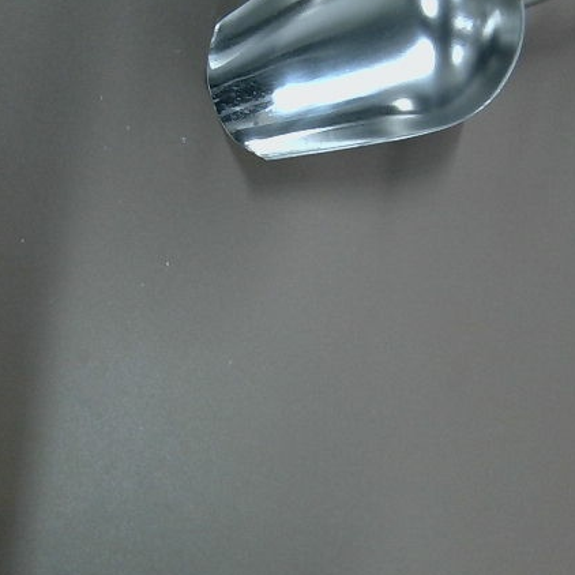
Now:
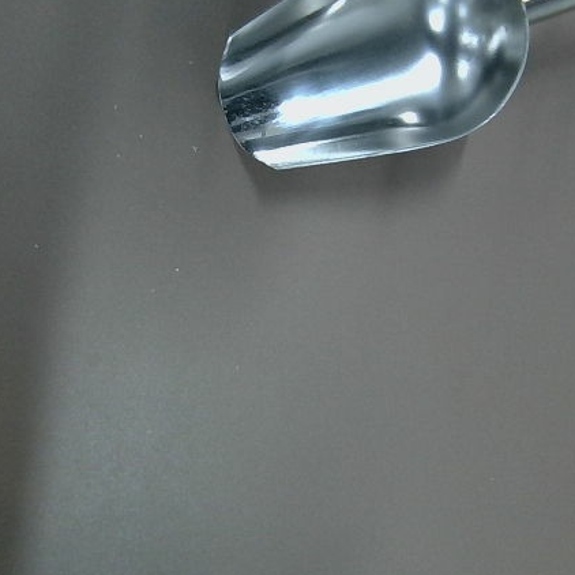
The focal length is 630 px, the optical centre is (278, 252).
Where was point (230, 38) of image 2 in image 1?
[218, 25]
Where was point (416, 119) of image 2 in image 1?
[410, 106]
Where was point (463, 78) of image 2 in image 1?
[458, 64]
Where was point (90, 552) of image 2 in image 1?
[83, 551]
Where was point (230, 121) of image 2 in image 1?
[220, 111]
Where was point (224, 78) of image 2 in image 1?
[212, 66]
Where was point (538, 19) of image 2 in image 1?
[534, 2]
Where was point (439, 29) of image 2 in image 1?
[432, 13]
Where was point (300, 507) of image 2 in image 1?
[296, 503]
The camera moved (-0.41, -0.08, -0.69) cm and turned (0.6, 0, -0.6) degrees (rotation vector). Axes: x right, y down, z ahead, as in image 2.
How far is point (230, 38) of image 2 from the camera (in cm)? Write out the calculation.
Match in image 1: (218, 25)
Lens distortion: small
Corrected for the turn = (218, 25) rotated by (-0.6, 0, 0.6) degrees = (221, 32)
Shift in x = 221 - 230 = -9 px, too small to triangulate
Estimated depth ≈ 31.6 cm
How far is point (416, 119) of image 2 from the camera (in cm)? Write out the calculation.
Match in image 1: (410, 106)
Lens distortion: small
Corrected for the turn = (410, 106) rotated by (-0.6, 0, 0.6) degrees = (411, 114)
Shift in x = 411 - 416 = -5 px, too small to triangulate
Estimated depth ≈ 31.6 cm
